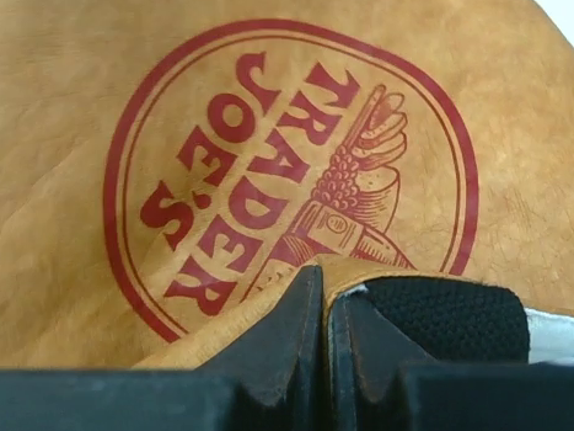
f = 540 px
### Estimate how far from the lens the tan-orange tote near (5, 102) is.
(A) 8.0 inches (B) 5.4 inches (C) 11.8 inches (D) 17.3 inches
(A)

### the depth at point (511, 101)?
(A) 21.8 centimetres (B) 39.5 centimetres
(A)

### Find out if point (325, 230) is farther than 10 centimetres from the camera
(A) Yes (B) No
(A)

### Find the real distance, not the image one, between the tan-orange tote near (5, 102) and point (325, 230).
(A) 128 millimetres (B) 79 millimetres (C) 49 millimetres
(A)

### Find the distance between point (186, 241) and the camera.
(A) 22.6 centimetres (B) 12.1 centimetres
(A)

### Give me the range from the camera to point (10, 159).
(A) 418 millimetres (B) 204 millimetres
(B)

